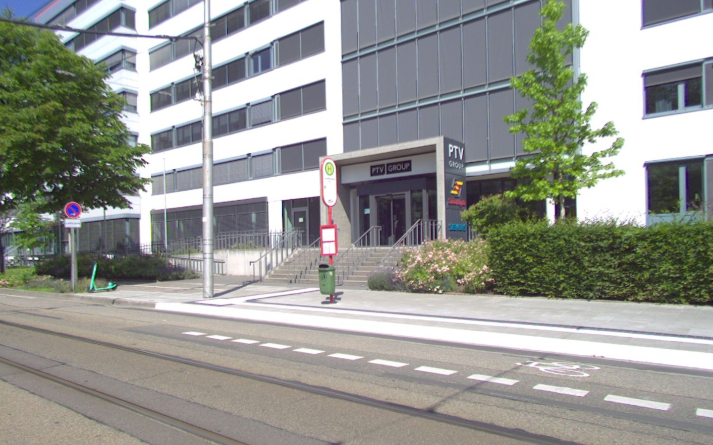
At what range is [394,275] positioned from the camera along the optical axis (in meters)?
15.0

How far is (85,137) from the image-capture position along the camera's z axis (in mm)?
17899

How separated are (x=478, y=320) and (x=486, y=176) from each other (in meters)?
13.5

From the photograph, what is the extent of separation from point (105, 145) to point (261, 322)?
1653 centimetres

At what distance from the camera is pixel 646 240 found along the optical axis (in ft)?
37.3

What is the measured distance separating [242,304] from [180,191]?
24802 mm

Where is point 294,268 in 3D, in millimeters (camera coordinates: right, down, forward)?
(-2555, 1858, 20536)

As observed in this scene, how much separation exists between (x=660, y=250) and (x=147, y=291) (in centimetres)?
1672

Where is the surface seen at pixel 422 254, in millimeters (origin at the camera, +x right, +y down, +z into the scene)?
(2024, 985, 15794)

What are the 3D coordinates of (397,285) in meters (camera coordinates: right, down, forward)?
(1.19, 1.84, 14.99)

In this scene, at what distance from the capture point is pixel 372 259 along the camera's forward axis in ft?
62.6

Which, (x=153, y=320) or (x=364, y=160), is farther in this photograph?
(x=364, y=160)

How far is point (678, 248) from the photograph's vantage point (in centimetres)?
1100

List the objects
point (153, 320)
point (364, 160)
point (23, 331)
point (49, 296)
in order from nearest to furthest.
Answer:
point (23, 331) < point (153, 320) < point (49, 296) < point (364, 160)

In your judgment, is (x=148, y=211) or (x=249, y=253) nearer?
(x=249, y=253)

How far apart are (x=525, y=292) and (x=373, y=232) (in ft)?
35.9

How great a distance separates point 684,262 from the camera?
11.0 metres

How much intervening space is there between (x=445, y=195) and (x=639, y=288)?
9.35m

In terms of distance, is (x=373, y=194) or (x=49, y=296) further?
(x=373, y=194)

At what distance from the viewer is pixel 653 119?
1843 cm

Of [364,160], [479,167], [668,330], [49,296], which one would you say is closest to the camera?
[668,330]

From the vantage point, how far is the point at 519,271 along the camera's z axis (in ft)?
42.7

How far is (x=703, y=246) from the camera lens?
35.0ft
